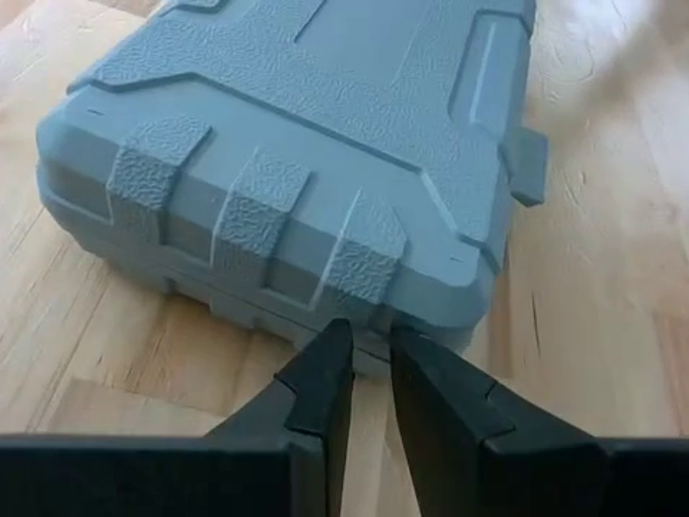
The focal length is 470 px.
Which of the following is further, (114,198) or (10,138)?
(10,138)

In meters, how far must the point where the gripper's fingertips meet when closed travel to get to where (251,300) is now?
0.032

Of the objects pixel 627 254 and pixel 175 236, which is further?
pixel 627 254

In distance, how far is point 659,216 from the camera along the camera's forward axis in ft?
0.783

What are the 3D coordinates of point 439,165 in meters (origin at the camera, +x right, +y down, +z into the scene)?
(0.025, -0.024, 0.124)

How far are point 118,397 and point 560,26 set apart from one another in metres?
0.357

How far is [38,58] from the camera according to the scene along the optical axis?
18.2cm

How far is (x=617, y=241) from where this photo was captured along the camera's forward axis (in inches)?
8.60

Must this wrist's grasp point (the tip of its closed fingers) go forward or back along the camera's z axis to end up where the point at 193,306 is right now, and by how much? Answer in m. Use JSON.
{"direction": "forward", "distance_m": 0.034}

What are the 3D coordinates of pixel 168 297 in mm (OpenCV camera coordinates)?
(-55, 12, 143)

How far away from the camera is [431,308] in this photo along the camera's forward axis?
0.103 m

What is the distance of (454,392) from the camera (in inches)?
2.78

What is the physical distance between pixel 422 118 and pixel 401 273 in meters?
0.054

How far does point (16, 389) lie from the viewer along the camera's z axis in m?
0.119

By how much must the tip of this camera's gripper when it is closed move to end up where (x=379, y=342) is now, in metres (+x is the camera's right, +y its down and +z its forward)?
(0.003, 0.000, 0.003)

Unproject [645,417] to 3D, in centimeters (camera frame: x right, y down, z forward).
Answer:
(10.8, 5.7, 16.9)

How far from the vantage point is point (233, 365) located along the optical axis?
0.138 meters

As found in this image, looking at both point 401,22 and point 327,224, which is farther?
point 401,22

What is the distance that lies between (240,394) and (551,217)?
6.30 inches

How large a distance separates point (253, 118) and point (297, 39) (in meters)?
0.037

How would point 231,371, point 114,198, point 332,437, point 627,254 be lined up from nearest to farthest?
point 332,437 → point 114,198 → point 231,371 → point 627,254

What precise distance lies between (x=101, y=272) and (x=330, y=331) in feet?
0.285

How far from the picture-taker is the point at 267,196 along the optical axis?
0.336ft

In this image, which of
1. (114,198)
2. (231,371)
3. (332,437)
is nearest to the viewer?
(332,437)

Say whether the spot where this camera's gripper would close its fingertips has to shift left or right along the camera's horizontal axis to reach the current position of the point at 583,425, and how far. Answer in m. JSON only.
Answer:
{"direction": "right", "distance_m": 0.076}

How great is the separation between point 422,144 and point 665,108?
26.4 cm

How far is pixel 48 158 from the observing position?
0.102 meters
